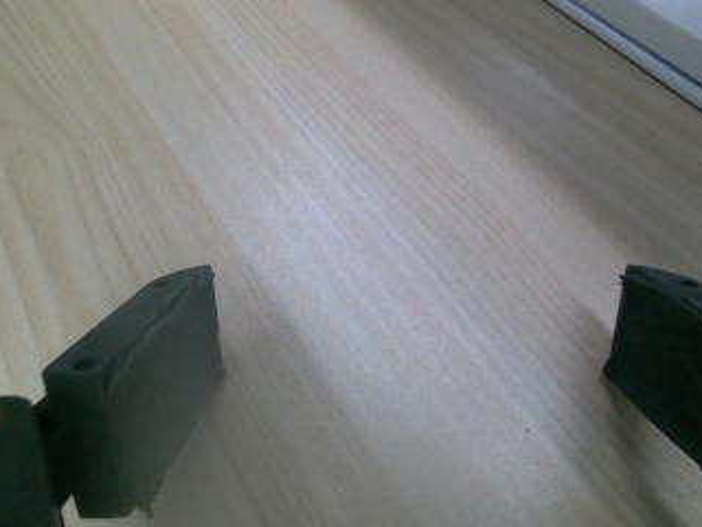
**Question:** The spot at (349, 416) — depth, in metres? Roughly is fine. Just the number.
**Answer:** 0.10

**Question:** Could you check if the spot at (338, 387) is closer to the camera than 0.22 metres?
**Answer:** yes

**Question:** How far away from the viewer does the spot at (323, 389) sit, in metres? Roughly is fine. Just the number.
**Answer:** 0.10

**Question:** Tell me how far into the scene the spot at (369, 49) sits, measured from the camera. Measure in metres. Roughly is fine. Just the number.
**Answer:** 0.15

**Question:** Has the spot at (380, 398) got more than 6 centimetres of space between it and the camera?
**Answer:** yes

